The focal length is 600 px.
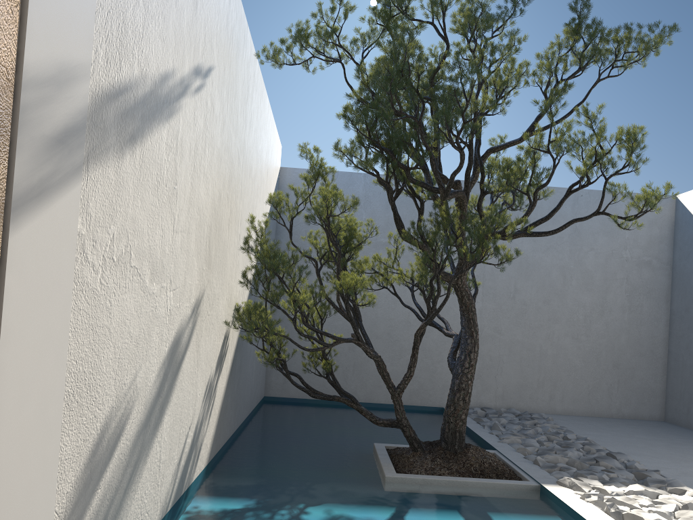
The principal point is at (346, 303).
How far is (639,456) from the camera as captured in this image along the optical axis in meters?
4.97

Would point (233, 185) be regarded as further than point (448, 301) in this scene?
No

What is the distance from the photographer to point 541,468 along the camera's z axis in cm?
429

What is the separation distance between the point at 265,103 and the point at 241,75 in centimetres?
140

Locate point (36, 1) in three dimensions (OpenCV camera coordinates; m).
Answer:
(-0.70, -0.68, 1.35)

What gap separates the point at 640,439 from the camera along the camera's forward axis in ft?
19.2

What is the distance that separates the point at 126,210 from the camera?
203 centimetres

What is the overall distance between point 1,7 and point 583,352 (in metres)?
7.12

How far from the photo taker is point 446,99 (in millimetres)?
3151

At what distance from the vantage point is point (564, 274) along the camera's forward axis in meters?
7.27

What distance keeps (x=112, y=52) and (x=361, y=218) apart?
18.0 feet

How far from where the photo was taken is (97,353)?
186cm

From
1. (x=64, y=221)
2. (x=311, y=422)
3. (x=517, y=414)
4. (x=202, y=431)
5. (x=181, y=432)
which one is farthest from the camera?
(x=517, y=414)

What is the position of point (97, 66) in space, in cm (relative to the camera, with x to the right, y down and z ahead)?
(-71, -68, 171)

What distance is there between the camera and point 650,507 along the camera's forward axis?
11.2ft

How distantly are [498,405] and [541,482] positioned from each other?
11.0 ft

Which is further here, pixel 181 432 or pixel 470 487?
pixel 470 487

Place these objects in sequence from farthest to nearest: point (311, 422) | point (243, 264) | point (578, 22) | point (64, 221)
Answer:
point (311, 422) > point (243, 264) > point (578, 22) > point (64, 221)

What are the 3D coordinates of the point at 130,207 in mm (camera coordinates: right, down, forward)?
(-745, -331, 2068)

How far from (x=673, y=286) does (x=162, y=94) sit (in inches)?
268

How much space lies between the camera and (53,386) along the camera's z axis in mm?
1565

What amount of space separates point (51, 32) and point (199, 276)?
1.86 m
